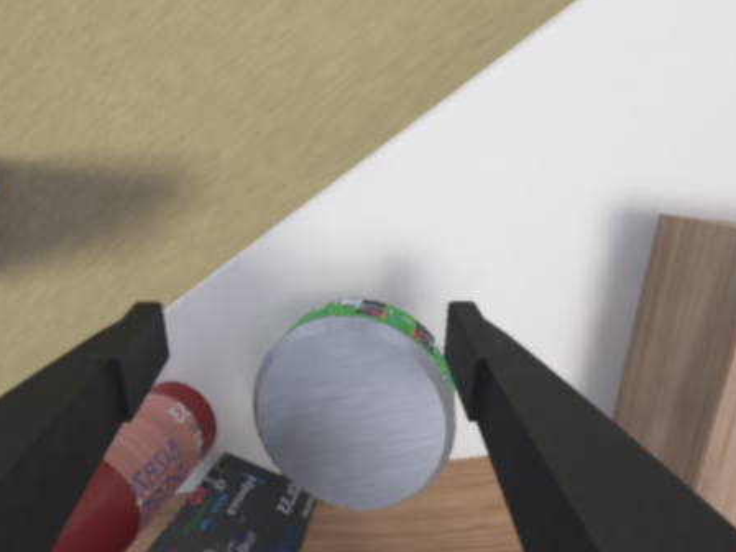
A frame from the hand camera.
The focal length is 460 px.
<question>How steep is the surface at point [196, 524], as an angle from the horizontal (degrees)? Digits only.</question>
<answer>90</answer>
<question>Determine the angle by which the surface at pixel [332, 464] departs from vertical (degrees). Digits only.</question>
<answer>90</answer>
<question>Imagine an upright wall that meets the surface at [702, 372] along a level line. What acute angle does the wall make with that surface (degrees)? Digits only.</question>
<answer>0</answer>
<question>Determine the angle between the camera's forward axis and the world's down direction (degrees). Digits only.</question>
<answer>15</answer>
